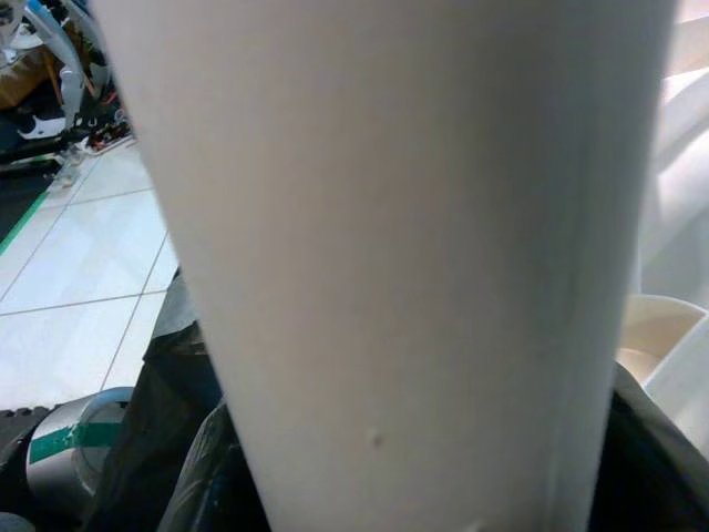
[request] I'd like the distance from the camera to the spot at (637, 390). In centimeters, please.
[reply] 6.6 centimeters.
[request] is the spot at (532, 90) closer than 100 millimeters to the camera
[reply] Yes.
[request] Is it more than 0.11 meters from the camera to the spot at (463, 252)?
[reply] No.
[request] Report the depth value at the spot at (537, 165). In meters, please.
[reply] 0.044 meters.
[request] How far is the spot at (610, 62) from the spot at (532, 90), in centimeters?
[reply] 0.9 centimeters.
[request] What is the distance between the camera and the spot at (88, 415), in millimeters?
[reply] 269 millimeters.
